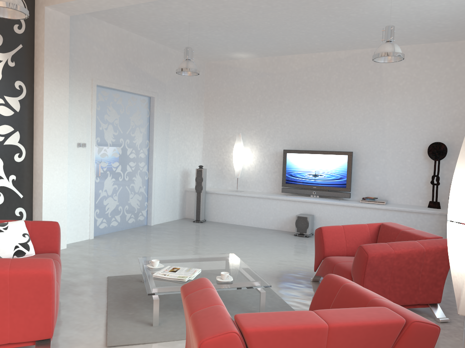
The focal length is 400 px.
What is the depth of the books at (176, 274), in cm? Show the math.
Endpoints: (156, 272), (197, 275)
Physical span: about 39.4 cm
Apparent span = sqrt((197 - 156)^2 + (275 - 272)^2) = 41 px
Depth = focal length * physical span / apparent span = 400 * 39.4 / 41 = 384.4 cm
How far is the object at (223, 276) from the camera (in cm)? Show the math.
Endpoints: (216, 278), (233, 278)
Physical span: about 15.7 cm
Apparent span = 233 - 216 = 17 px
Depth = focal length * physical span / apparent span = 400 * 15.7 / 17 = 369.4 cm
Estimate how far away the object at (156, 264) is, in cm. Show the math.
Endpoints: (147, 265), (164, 265)
Physical span: about 17.4 cm
Apparent span = 164 - 147 = 17 px
Depth = focal length * physical span / apparent span = 400 * 17.4 / 17 = 409.4 cm
